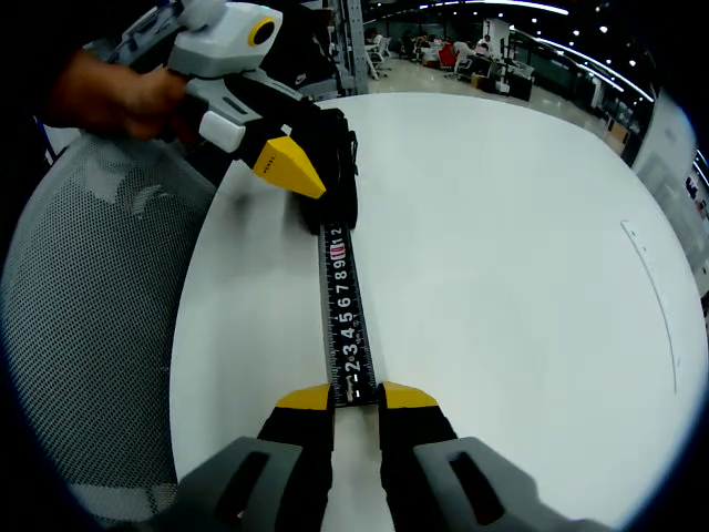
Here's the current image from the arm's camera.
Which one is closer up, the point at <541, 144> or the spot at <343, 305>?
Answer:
the spot at <343, 305>
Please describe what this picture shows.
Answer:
A gripper with yellow tips holds the end of a black tape measure extended over a white table, while another hand-held gripper is positioned by the case, with an office in the background.
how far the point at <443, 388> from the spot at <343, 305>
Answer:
3.1 inches
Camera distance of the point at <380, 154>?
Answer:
9.9 inches
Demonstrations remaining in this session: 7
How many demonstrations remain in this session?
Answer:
There are 7 demonstrations remaining in this session.
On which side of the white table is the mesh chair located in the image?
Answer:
To the left of the table
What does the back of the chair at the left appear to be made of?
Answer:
Mesh fabric
